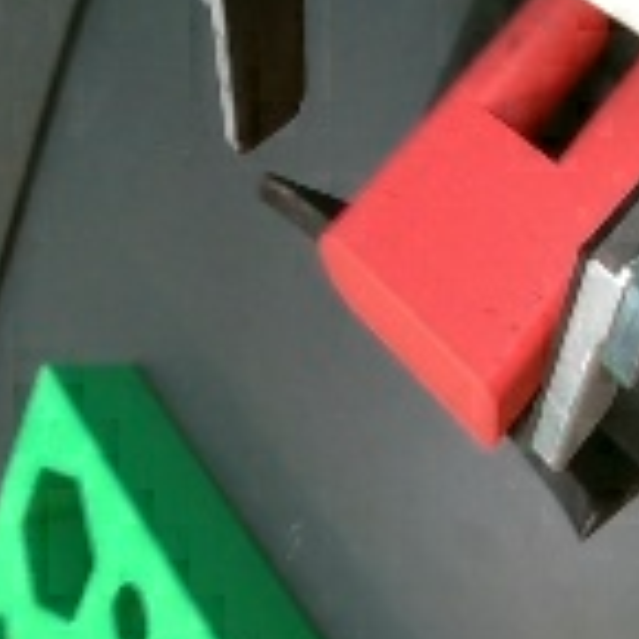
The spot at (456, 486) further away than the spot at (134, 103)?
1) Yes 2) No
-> 2) No
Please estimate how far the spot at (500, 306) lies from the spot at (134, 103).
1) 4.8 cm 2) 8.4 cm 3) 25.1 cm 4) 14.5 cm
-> 3) 25.1 cm
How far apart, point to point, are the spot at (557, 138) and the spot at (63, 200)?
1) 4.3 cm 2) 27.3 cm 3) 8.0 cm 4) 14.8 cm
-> 2) 27.3 cm
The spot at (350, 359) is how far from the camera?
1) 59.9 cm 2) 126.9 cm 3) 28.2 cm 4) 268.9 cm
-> 3) 28.2 cm
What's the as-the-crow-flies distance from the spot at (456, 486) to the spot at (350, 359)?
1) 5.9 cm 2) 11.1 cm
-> 1) 5.9 cm
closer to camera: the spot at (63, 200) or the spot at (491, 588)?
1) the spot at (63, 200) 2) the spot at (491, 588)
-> 2) the spot at (491, 588)
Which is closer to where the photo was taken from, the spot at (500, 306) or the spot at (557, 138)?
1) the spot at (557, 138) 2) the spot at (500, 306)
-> 2) the spot at (500, 306)
